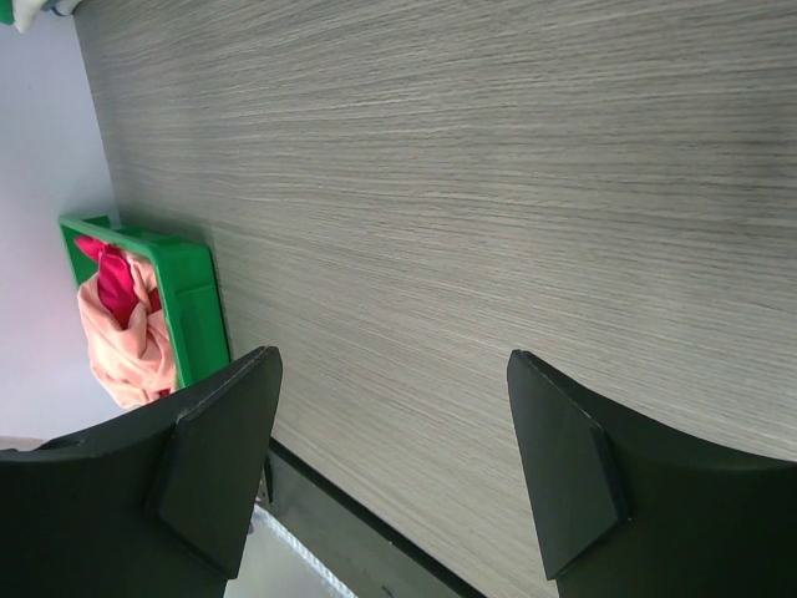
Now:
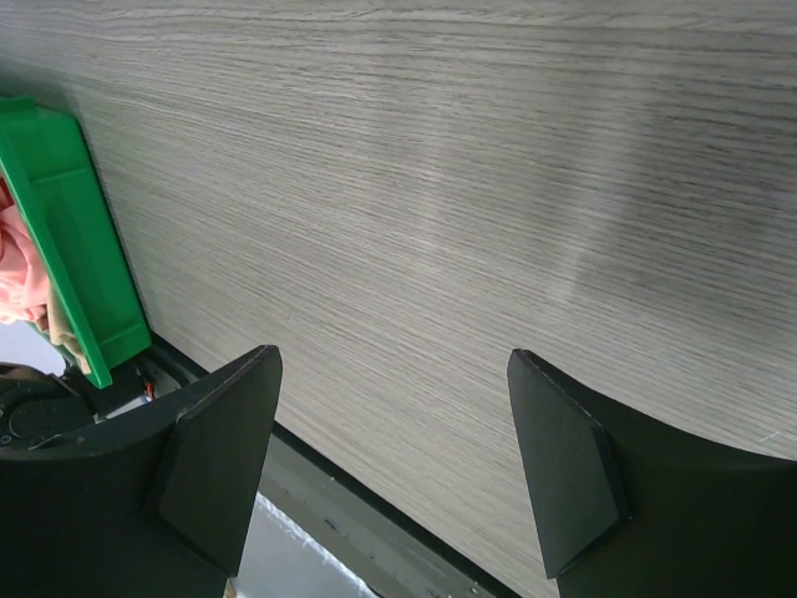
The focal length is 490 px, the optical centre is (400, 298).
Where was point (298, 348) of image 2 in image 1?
[366, 422]
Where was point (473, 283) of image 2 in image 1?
[497, 364]
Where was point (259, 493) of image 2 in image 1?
[323, 567]
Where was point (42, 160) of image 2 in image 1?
[185, 279]
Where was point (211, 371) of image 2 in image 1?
[290, 449]
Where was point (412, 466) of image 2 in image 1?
[457, 522]
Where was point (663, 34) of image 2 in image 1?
[591, 212]
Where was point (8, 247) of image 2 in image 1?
[149, 343]
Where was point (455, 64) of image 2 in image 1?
[477, 223]
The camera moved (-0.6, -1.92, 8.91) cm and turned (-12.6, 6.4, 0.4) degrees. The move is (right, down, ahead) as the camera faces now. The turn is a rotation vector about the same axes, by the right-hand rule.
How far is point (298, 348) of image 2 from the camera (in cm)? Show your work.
In image 1: (366, 422)
Lens distortion: small
Without the rotation = (366, 422) rotated by (12.6, -6.4, -0.4) degrees = (313, 313)
Disparity in y = 313 - 348 = -35 px
Pixels from centre = 313 - 298 = 15 px
Depth = (focal length * move down - pixels from centre * move ahead) / disparity = (490 * (-1.92) - 15 * 8.91) / (-35) = (-940.8 - 133.65) / (-35) = -1074.45 / (-35) = 30.7 cm
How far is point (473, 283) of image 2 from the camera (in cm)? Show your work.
In image 1: (497, 364)
Lens distortion: small
Without the rotation = (497, 364) rotated by (12.6, -6.4, -0.4) degrees = (441, 255)
Disparity in x = 441 - 473 = -32 px
Pixels from centre = 441 - 400 = 41 px
Depth = (focal length * move right - pixels from centre * move ahead) / disparity = (490 * (-0.6) - 41 * 8.91) / (-32) = (-294 - 365.31) / (-32) = -659.31 / (-32) = 20.6 cm
